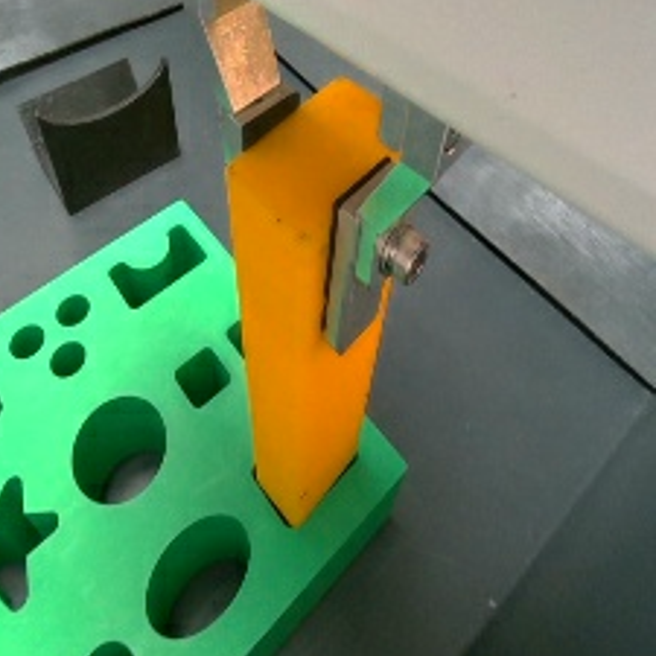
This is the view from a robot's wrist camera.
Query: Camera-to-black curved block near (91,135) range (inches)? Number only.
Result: 15.7
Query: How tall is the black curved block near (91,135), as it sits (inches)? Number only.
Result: 2.7
